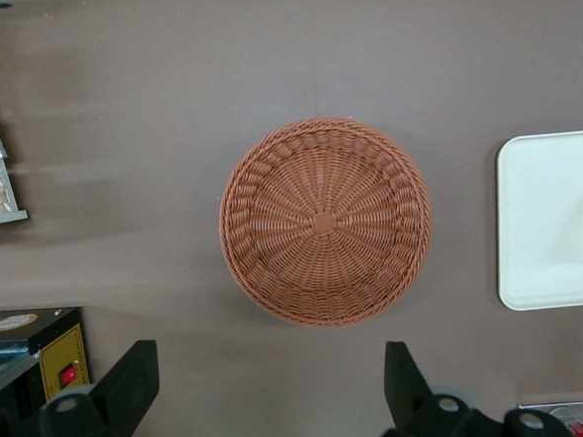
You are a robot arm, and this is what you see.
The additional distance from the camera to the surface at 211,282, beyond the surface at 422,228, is 3.2 inches.
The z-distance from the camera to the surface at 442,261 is 23.1 inches.
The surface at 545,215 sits 22.4 inches from the camera.
